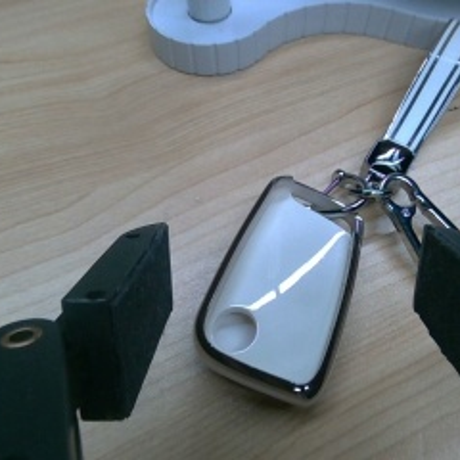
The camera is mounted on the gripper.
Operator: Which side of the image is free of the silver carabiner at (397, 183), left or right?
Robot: left
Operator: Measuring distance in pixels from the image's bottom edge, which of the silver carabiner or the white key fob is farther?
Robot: the silver carabiner
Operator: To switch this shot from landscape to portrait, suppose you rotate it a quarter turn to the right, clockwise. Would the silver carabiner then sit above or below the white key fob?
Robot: below
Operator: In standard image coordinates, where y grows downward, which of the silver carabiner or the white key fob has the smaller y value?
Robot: the silver carabiner
